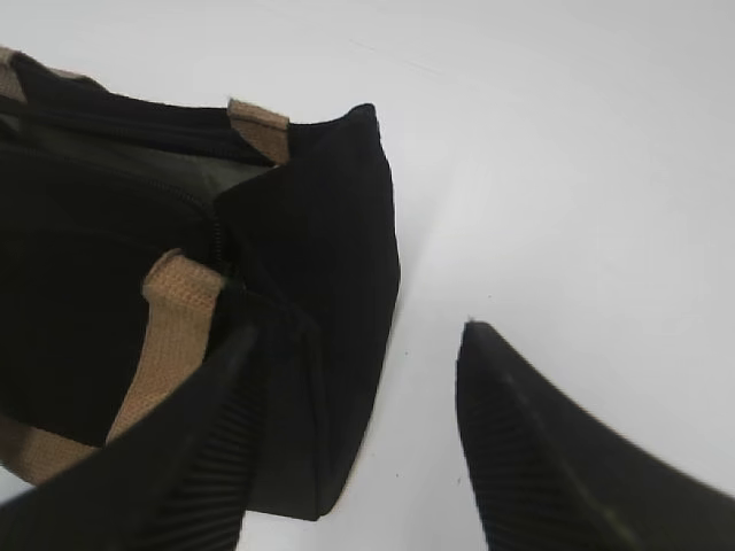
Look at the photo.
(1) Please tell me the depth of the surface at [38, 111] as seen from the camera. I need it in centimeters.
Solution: 23.0 centimeters
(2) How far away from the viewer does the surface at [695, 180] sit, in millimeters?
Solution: 429 millimeters
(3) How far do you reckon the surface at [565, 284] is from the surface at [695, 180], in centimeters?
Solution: 14.4 centimeters
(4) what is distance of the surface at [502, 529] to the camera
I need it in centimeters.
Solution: 9.3 centimeters
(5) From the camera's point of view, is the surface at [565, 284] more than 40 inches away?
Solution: no
